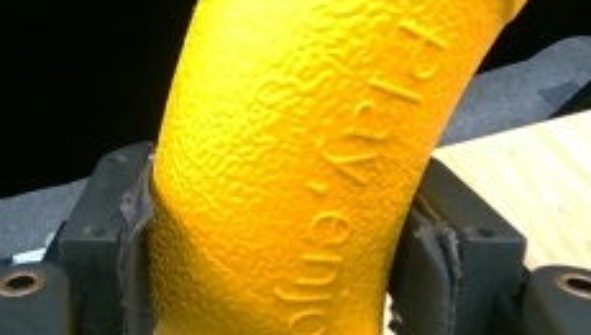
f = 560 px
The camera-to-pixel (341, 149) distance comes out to 0.069 m.
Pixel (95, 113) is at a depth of 1.298 m.
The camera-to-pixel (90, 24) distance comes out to 1.134 m.
